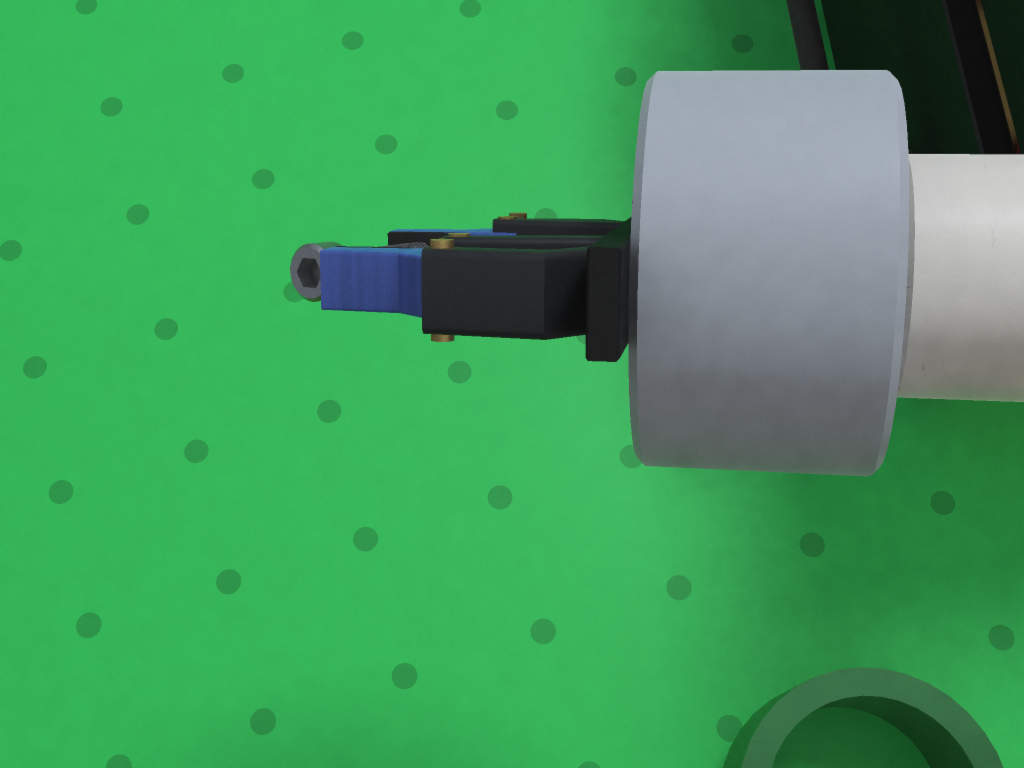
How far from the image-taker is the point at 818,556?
0.53 metres

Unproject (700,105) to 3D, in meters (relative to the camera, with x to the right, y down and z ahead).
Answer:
(0.036, -0.053, 0.246)

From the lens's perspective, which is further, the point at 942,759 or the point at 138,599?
the point at 138,599

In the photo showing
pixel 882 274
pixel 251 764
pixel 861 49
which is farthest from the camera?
pixel 861 49

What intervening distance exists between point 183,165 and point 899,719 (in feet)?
1.27

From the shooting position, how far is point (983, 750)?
0.46 meters

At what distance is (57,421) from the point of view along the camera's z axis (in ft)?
1.80

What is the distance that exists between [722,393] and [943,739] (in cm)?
28.5

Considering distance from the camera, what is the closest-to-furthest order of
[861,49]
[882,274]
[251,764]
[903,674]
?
[882,274]
[903,674]
[251,764]
[861,49]

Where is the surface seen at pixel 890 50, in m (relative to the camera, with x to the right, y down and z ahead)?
(0.152, -0.134, 0.516)

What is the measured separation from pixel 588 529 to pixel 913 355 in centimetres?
29.2

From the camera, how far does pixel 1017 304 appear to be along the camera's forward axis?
241 mm

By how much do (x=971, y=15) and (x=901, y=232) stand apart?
0.27 meters

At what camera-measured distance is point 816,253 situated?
0.756ft

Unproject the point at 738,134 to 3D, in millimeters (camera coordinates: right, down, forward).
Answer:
(42, -46, 239)

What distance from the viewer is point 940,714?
45.9 cm

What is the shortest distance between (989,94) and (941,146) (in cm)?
3.2

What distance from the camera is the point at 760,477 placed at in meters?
0.54

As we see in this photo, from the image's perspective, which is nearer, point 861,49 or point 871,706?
point 871,706

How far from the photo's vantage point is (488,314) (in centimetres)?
23.6

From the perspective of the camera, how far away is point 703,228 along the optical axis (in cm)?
23.4

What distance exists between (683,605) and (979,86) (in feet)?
0.74

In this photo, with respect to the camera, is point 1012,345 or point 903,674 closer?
point 1012,345
